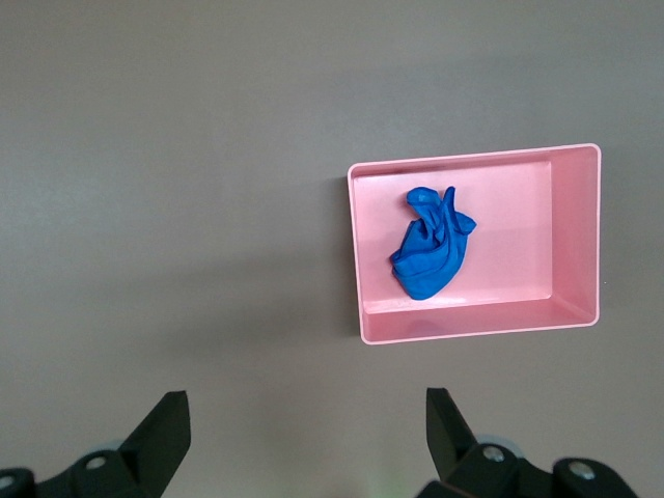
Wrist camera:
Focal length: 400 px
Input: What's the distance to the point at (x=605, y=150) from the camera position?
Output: The estimated depth of the point at (x=605, y=150) from the camera is 59.5 cm.
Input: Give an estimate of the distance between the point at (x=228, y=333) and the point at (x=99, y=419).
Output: The Euclidean distance from the point at (x=228, y=333) to the point at (x=99, y=419) measures 27.5 cm.
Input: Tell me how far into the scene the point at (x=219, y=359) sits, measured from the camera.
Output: The point at (x=219, y=359) is at a depth of 65.3 cm.
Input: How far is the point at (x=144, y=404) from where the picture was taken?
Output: By my estimate, the point at (x=144, y=404) is 66.7 cm from the camera.
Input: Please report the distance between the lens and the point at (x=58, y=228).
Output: The depth of the point at (x=58, y=228) is 62.2 cm.
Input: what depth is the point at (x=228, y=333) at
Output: From the viewpoint of this photo, the point at (x=228, y=333) is 64.5 cm away.
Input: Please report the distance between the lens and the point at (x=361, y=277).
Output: The camera is separated from the point at (x=361, y=277) by 62.9 cm.
